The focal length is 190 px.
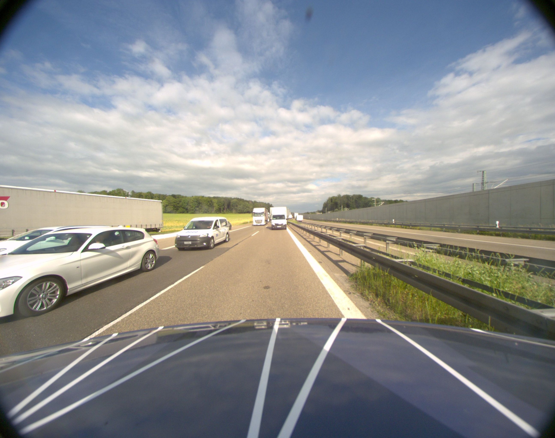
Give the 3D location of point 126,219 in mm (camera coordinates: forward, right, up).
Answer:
(18794, -14690, 128)

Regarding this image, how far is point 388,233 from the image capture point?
67.2ft

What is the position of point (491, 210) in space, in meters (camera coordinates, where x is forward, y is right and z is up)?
(22.99, 25.08, 1.25)

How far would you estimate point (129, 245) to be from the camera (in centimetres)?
573

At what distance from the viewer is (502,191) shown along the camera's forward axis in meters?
21.8

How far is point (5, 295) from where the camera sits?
2871mm

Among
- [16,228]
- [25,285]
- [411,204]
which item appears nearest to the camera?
[25,285]

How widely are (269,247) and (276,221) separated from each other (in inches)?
568

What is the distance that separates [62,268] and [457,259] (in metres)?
8.05

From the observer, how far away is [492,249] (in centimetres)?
985

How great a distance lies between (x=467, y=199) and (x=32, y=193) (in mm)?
43376

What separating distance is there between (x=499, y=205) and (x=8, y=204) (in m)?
42.9

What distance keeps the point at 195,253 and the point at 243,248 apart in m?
2.50

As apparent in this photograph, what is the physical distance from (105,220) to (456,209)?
137 feet

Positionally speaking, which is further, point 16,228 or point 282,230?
point 282,230

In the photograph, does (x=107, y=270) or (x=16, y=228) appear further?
(x=16, y=228)

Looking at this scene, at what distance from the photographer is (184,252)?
1040 centimetres

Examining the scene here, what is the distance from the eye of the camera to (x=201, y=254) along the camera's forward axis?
952cm

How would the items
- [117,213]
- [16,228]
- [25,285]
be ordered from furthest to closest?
[117,213] → [16,228] → [25,285]

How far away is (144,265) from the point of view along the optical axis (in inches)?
231

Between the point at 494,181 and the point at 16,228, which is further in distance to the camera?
the point at 494,181

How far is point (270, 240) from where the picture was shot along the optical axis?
47.0ft

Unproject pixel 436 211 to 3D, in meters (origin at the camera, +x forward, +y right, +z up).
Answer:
(30.99, 25.17, 1.57)
